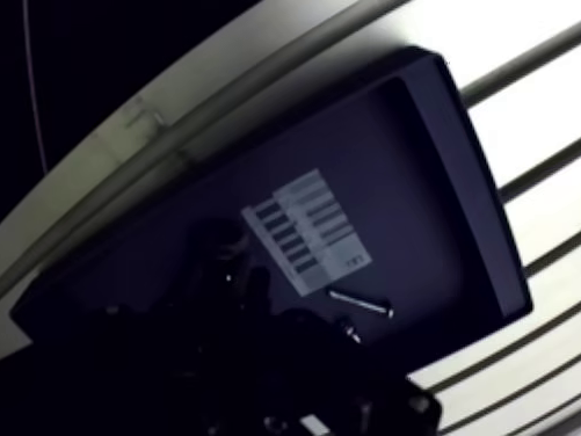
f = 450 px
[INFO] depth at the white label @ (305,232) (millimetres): 184
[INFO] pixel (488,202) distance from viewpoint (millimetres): 155
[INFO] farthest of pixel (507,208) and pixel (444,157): pixel (507,208)
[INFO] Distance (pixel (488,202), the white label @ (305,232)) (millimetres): 75
